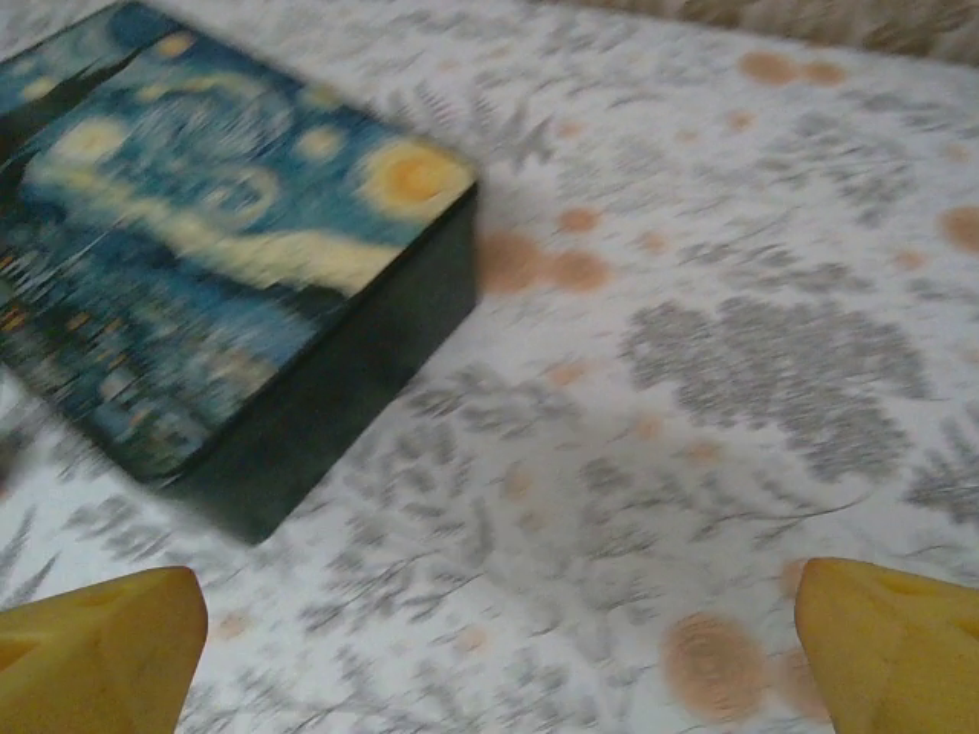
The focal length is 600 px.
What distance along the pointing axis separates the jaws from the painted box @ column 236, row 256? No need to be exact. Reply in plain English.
0.16 meters forward.
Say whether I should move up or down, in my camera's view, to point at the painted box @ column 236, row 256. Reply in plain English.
Move the hand up.
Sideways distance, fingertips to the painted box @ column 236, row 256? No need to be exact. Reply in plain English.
About 0.10 meters left.
